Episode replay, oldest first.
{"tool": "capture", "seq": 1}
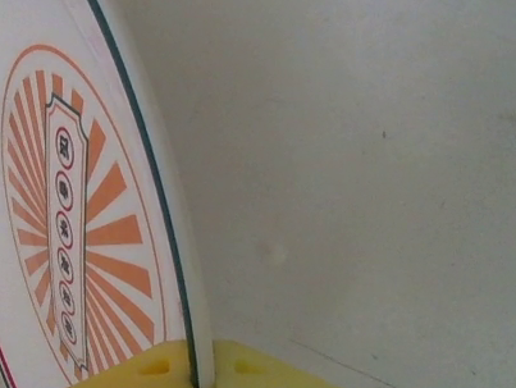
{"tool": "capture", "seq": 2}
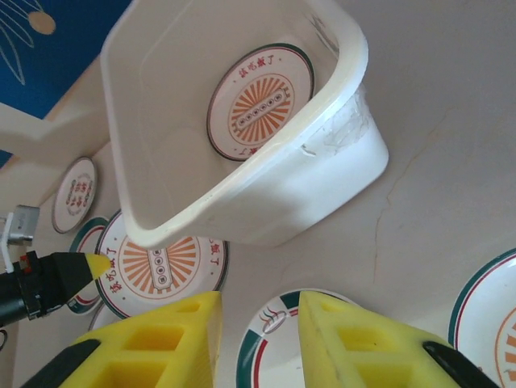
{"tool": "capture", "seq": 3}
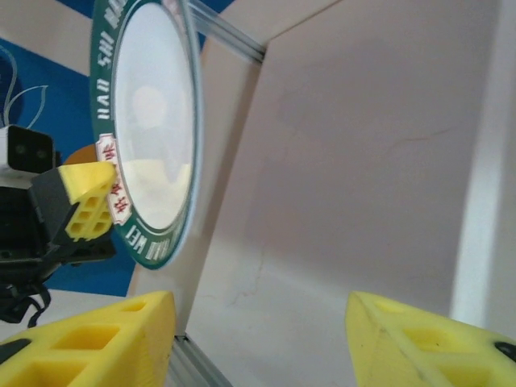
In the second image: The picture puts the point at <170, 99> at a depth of 462 mm.
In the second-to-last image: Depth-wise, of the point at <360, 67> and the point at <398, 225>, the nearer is the point at <360, 67>.
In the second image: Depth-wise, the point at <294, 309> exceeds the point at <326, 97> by 152 mm.
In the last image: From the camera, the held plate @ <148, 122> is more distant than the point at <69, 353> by 155 mm.
